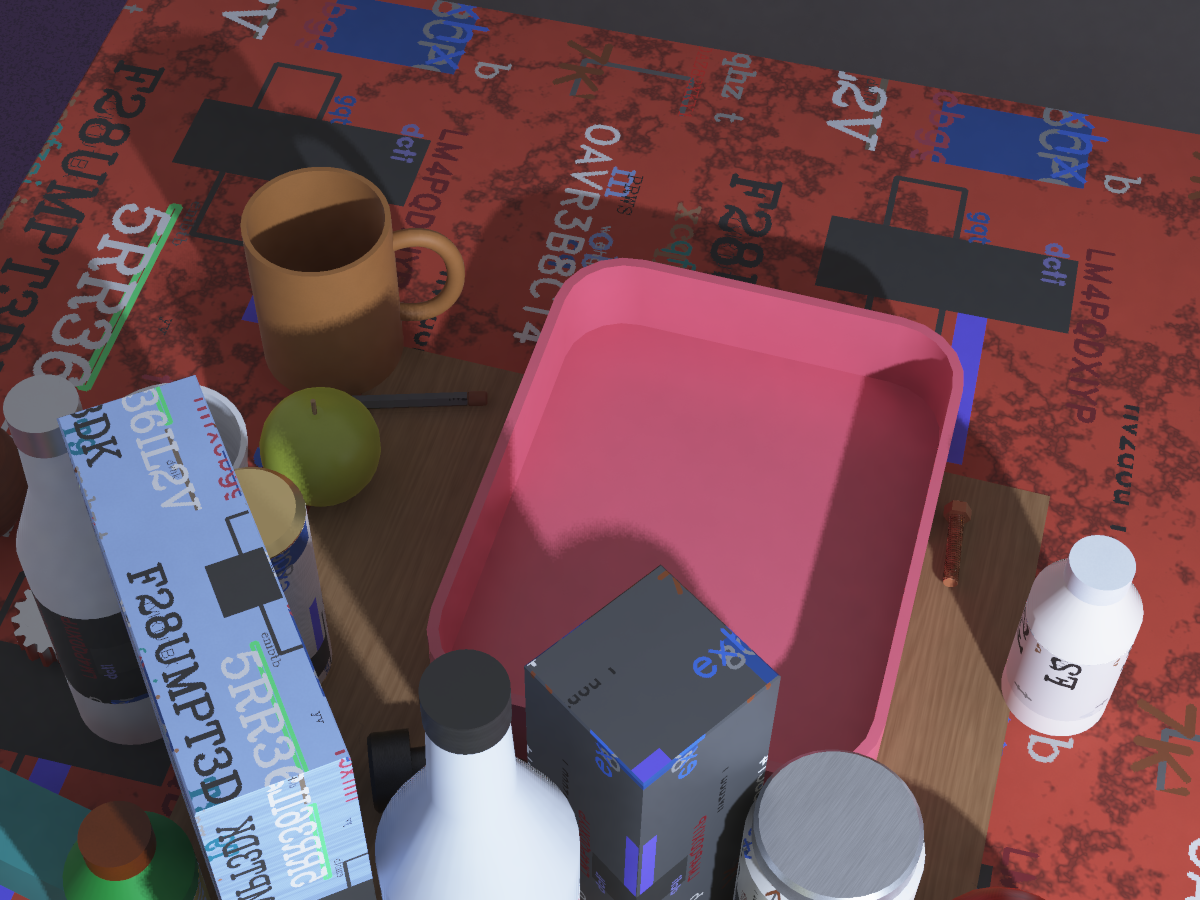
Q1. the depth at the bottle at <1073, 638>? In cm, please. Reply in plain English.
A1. The distance between the camera and the bottle at <1073, 638> comes out to 92.8 cm.

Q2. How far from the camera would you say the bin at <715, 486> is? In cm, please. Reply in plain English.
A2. From the lens, the bin at <715, 486> is about 107.6 cm away.

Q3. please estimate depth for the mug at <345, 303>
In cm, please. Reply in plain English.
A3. Measured from the camera, the mug at <345, 303> is 105.2 cm away.

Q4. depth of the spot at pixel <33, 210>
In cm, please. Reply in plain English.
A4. In camera coordinates, the spot at pixel <33, 210> has a depth of 119.3 cm.

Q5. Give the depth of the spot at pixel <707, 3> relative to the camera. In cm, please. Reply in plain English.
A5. The distance between the lens and the spot at pixel <707, 3> is 125.5 cm.

